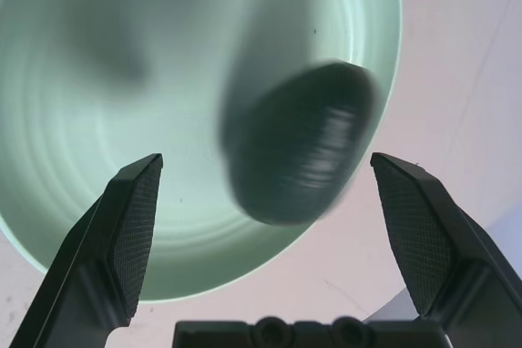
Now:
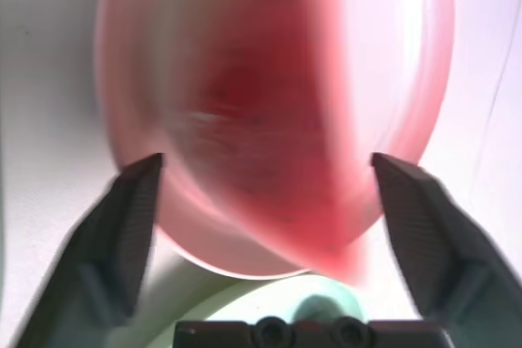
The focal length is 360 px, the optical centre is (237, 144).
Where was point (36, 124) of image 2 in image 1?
out of view
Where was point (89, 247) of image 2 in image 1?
on the gripper
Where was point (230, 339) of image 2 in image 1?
on the gripper
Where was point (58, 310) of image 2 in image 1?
on the gripper
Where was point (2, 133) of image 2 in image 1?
out of view
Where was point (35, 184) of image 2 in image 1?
out of view
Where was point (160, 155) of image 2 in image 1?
on the gripper
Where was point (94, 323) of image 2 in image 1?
on the gripper
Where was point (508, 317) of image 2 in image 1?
on the gripper
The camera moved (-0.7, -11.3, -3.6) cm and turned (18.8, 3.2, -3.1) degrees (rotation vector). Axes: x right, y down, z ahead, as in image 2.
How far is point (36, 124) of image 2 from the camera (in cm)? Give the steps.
Match in image 1: out of view, so can't triangulate
Depth by eye ~ 12.9 cm
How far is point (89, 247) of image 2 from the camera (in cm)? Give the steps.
Match in image 1: it moves with the camera, so can't triangulate
Depth by eye ~ 8.1 cm
